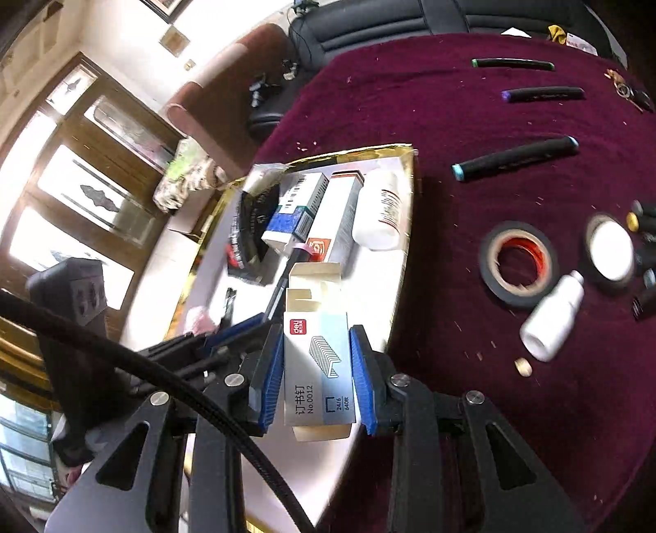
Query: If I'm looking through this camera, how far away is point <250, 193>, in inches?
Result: 8.9 in
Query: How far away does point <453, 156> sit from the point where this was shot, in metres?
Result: 0.196 m
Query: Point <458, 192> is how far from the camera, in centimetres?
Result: 18.1 cm
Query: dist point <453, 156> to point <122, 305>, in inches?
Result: 121.6 in
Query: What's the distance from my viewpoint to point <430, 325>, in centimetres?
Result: 15.5 cm
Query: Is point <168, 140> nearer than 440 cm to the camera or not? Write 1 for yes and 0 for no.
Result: 1
